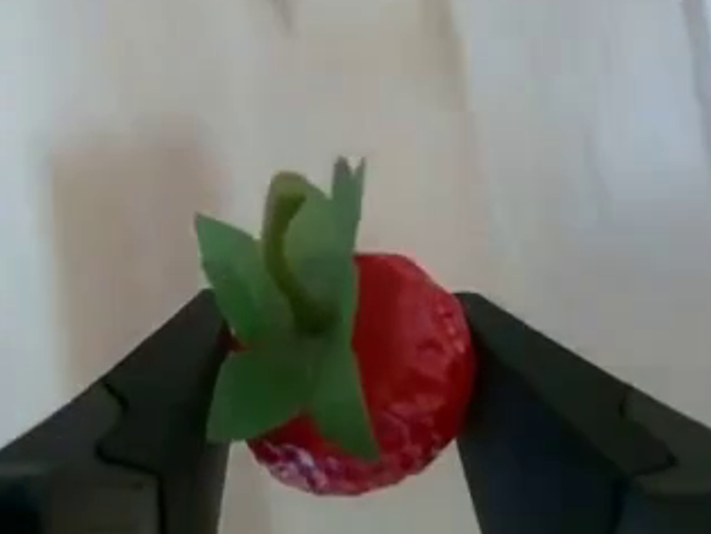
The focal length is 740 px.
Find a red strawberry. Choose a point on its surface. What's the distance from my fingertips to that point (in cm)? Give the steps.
Where the fingertips would meet: at (344, 323), depth ≈ 10.9 cm
Red strawberry: at (344, 387), depth ≈ 8.0 cm
Forward = object depth - fingertip depth = 8.0 - 10.9 = -2.9 cm
Right of the fingertips ≈ -0.3 cm
Down from the fingertips ≈ 0.2 cm
Distance = √(forward² + right² + down²) = √((-2.9)² + (-0.3)² + 0.2²) = 2.9 cm
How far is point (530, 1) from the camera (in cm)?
13.4
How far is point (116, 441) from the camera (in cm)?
6.2
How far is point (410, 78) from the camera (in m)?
0.138
